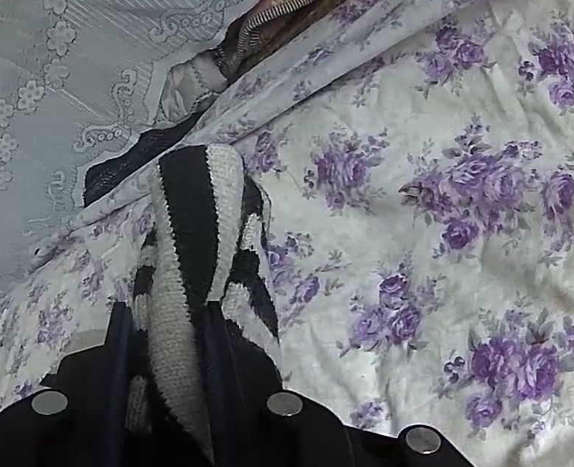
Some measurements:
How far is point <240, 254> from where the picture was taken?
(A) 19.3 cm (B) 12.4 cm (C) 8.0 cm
(B) 12.4 cm

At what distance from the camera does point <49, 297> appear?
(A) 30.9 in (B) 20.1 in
(B) 20.1 in

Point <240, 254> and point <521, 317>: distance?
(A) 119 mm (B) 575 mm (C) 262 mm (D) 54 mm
(A) 119 mm

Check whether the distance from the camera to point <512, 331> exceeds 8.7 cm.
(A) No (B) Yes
(B) Yes

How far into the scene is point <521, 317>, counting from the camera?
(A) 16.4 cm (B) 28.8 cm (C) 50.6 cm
(A) 16.4 cm

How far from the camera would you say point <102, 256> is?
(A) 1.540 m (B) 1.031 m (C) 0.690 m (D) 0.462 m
(D) 0.462 m

